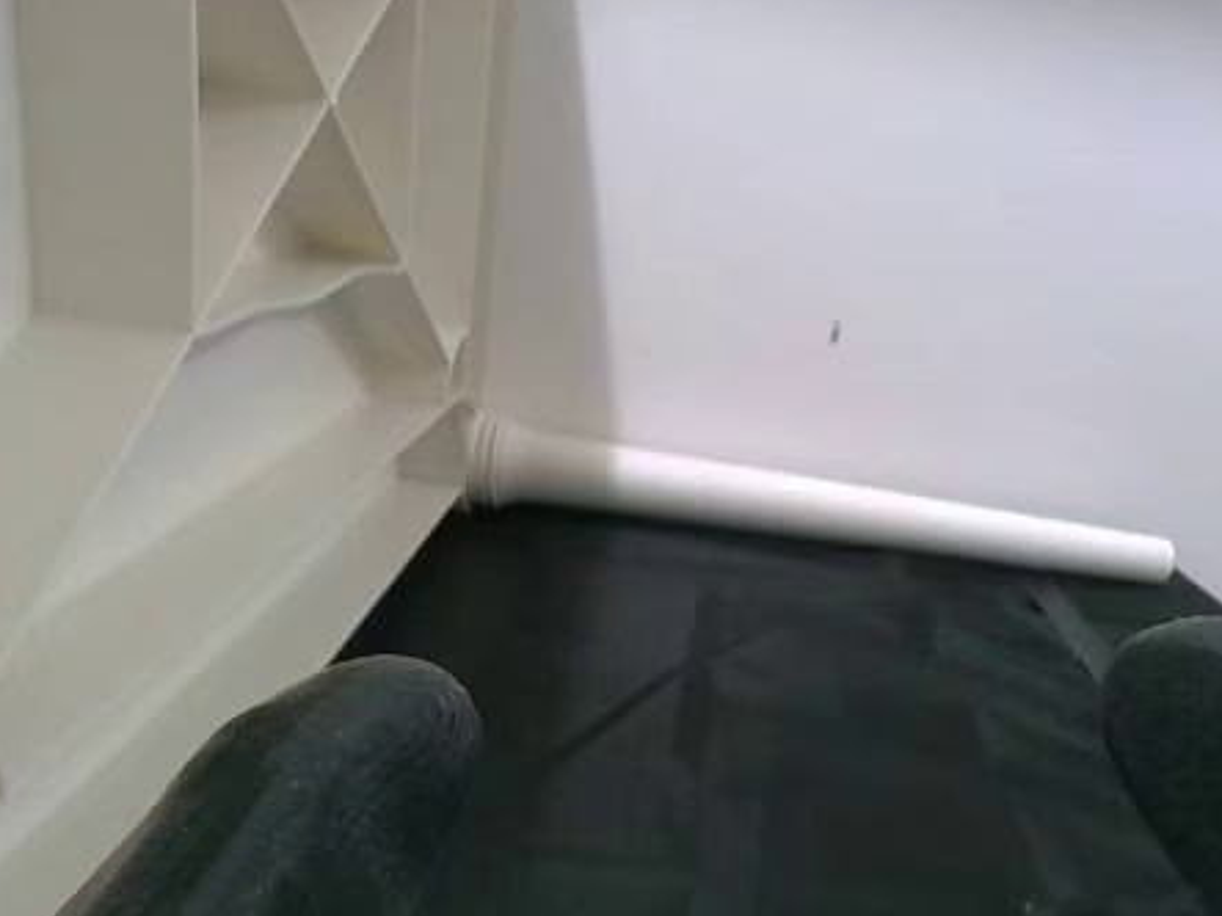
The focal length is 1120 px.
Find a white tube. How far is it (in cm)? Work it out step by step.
Pixel: (519, 462)
Edge pixels: (473, 458), (1152, 582)
Size in pixels = √((1152 − 473)² + (582 − 458)²) = 690 px
Actual size ≈ 39.3 cm
Distance from the camera = focal length × actual size ÷ size in pixels = 1120 × 39.3 ÷ 690 = 63.8 cm
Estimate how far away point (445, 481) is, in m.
0.617
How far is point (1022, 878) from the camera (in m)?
0.395
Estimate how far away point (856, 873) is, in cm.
38.7
